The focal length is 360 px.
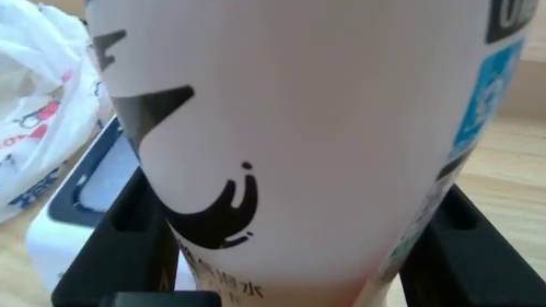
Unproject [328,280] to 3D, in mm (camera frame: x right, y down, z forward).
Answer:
(11, 24, 71)

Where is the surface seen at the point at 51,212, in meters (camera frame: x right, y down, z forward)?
(-0.115, 0.031, 0.181)

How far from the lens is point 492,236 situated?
0.08 metres

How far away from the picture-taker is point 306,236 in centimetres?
6.2

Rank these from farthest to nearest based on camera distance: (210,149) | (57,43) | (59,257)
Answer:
(57,43) > (59,257) > (210,149)

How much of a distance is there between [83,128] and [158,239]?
0.26 m

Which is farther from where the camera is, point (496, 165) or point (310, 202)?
point (496, 165)

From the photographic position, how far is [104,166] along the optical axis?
20.4 cm

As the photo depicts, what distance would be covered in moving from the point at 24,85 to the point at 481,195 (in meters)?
0.47

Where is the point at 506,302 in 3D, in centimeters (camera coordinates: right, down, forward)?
(4.2, 2.7, 6.8)

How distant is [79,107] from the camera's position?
30.0 cm

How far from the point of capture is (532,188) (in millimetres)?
266

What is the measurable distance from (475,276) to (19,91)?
0.48m

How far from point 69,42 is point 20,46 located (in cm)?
6.8

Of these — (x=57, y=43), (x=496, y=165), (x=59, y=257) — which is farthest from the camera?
(x=57, y=43)

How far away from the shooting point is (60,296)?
64mm

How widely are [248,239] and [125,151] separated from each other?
0.17m

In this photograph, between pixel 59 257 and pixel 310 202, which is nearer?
pixel 310 202

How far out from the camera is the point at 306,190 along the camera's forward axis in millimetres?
56

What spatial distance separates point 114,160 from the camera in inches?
8.15

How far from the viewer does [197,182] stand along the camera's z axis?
0.06 m

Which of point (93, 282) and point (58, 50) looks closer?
point (93, 282)

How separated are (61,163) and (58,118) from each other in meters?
0.04
